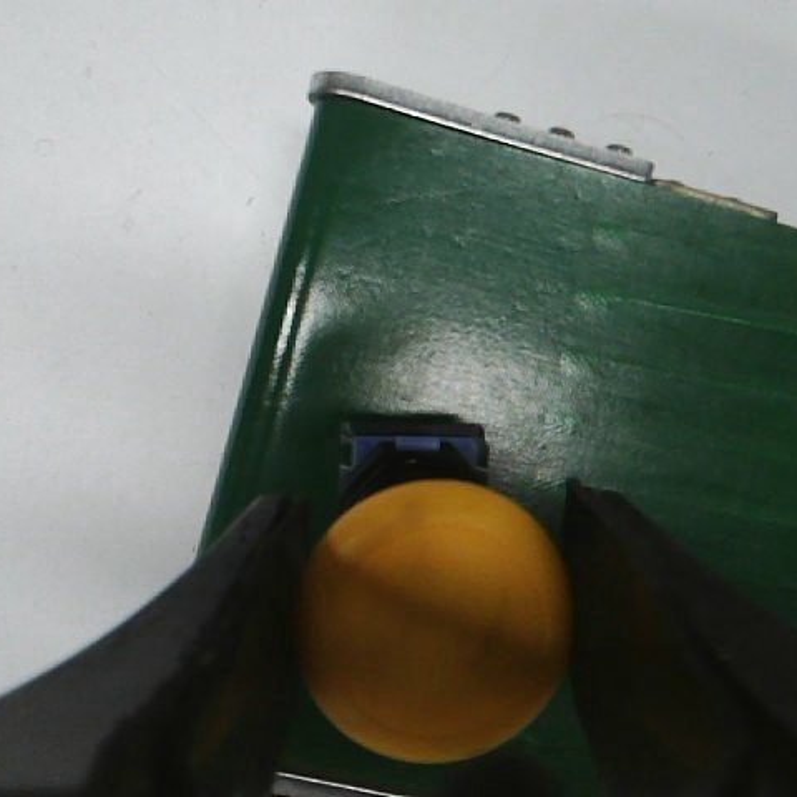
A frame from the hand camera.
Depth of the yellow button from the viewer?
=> 111 mm
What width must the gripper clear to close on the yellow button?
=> 38 mm
